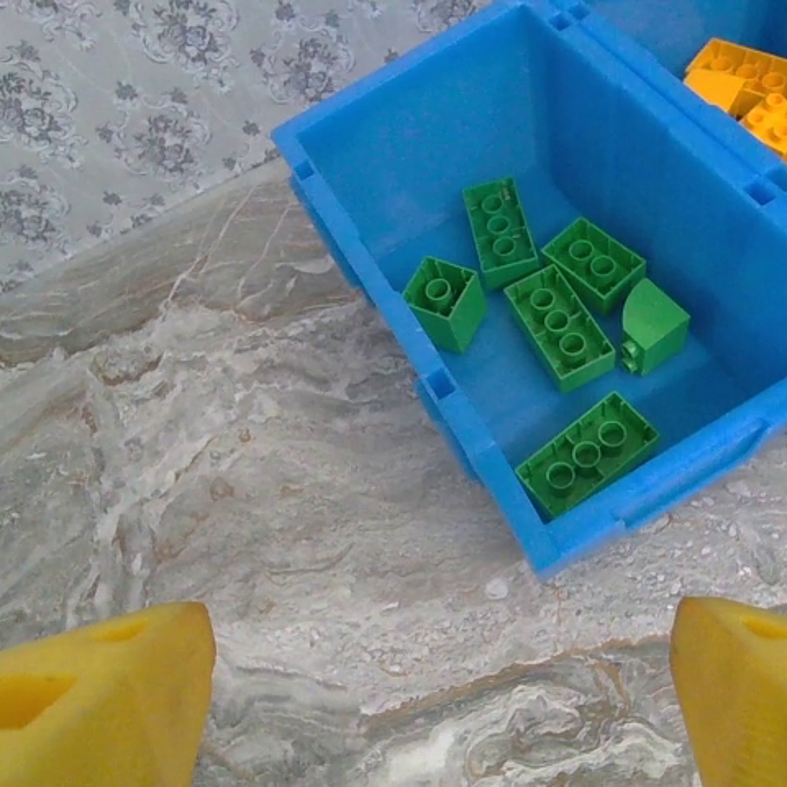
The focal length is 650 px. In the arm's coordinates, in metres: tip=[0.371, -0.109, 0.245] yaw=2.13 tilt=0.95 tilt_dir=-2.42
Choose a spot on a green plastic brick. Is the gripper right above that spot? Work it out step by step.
Green plastic brick: at (561, 328)
Where the gripper would land: (549, 700)
Error right in the image: about 0.024 m
Error up in the image: about 0.183 m
Image right, in the arm's axes = (cos(yaw), sin(yaw)) = (cos(2.13), sin(2.13)) = (-0.531, 0.848)
Image up, in the arm's axes = (-sin(yaw), cos(yaw)) = (-0.848, -0.531)
Move = error right * image right + error up * image up = 0.024 * (-0.531, 0.848) + 0.183 * (-0.848, -0.531) = (-0.168, -0.077) m
Goal = tip + move = (0.371, -0.109) + (-0.168, -0.077) = (0.203, -0.186) m
Distance to move = sqrt((-0.168)^2 + (-0.077)^2) = 0.185 m
Lined up (within 0.02 m)? 0.185 >= 0.02, so no
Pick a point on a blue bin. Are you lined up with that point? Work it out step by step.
Blue bin: at (561, 97)
Where the gripper would land: (549, 700)
Error right in the image: about 0.037 m
Error up in the image: about 0.284 m
Image right, in the arm's axes = (cos(yaw), sin(yaw)) = (cos(2.13), sin(2.13)) = (-0.531, 0.848)
Image up, in the arm's axes = (-sin(yaw), cos(yaw)) = (-0.848, -0.531)
Move = error right * image right + error up * image up = 0.037 * (-0.531, 0.848) + 0.284 * (-0.848, -0.531) = (-0.260, -0.119) m
Goal = tip + move = (0.371, -0.109) + (-0.260, -0.119) = (0.111, -0.228) m
Distance to move = sqrt((-0.260)^2 + (-0.119)^2) = 0.286 m
Lined up (within 0.02 m)? 0.286 >= 0.02, so no
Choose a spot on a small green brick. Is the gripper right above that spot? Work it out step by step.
Small green brick: at (507, 250)
Where the gripper would land: (549, 700)
Error right in the image: about -0.002 m
Error up in the image: about 0.236 m
Image right, in the arm's axes = (cos(yaw), sin(yaw)) = (cos(2.13), sin(2.13)) = (-0.531, 0.848)
Image up, in the arm's axes = (-sin(yaw), cos(yaw)) = (-0.848, -0.531)
Move = error right * image right + error up * image up = -0.002 * (-0.531, 0.848) + 0.236 * (-0.848, -0.531) = (-0.199, -0.127) m
Goal = tip + move = (0.371, -0.109) + (-0.199, -0.127) = (0.172, -0.236) m
Distance to move = sqrt((-0.199)^2 + (-0.127)^2) = 0.236 m
Lined up (within 0.02 m)? 0.236 >= 0.02, so no
